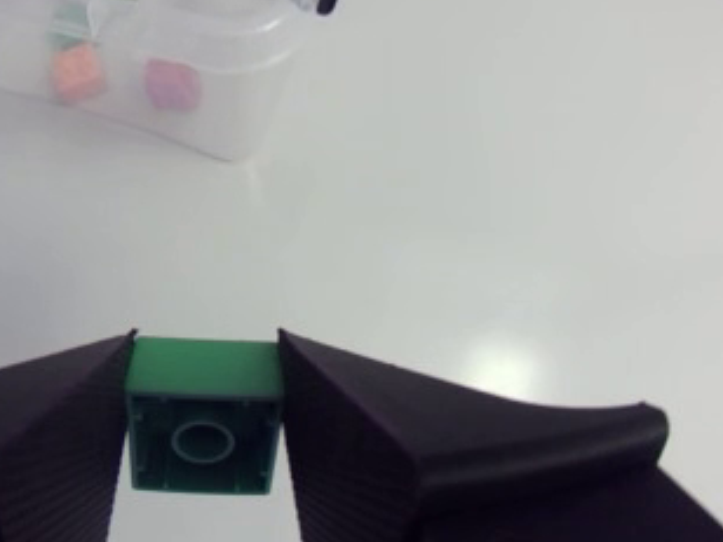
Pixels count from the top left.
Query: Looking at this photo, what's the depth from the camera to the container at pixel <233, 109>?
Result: 244 mm
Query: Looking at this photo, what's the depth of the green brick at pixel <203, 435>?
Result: 99 mm
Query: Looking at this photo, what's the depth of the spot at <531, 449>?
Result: 48 mm
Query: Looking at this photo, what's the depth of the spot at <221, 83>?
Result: 215 mm
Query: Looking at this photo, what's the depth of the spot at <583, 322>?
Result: 351 mm
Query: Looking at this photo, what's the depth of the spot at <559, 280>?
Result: 353 mm
